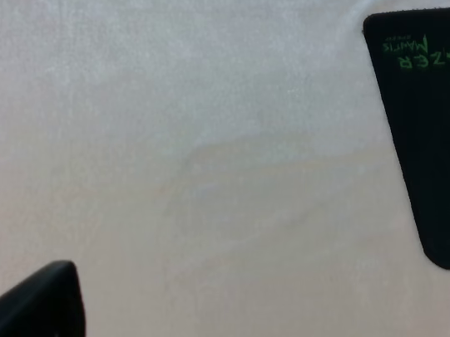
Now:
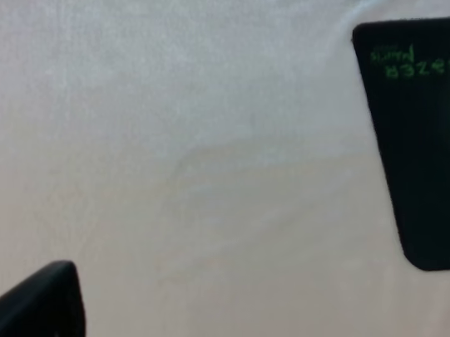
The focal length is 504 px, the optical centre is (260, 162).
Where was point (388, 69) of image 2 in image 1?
[402, 60]
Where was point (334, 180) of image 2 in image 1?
[348, 176]
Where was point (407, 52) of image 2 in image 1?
[420, 43]
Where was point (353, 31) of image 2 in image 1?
[364, 22]
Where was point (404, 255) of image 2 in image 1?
[424, 253]
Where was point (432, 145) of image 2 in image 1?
[449, 138]
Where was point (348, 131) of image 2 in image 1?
[362, 125]
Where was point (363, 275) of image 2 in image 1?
[380, 274]
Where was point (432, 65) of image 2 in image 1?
[447, 55]
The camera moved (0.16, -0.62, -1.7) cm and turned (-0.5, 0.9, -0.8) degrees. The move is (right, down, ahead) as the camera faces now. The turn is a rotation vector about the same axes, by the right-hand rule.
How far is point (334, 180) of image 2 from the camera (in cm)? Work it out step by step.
Same point in image 1: (348, 176)
Lens distortion: small
Without the rotation = (348, 176) rotated by (0.5, -0.9, 0.8) degrees = (340, 173)
Disparity in y = 173 - 180 = -7 px, too small to triangulate
Depth by eye ≈ 41.6 cm
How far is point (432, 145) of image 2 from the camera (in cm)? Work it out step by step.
Same point in image 1: (449, 138)
Lens distortion: small
Without the rotation = (449, 138) rotated by (0.5, -0.9, 0.8) degrees = (440, 136)
Disparity in y = 136 - 145 = -9 px, too small to triangulate
Depth by eye ≈ 43.5 cm
